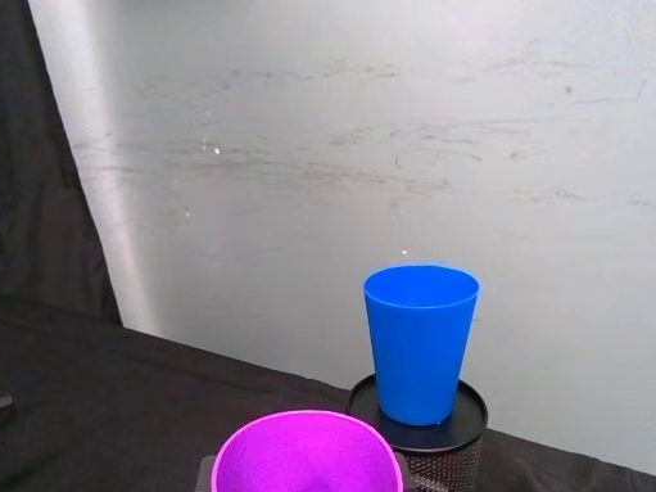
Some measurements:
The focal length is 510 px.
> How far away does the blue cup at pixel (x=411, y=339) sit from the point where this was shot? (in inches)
10.6
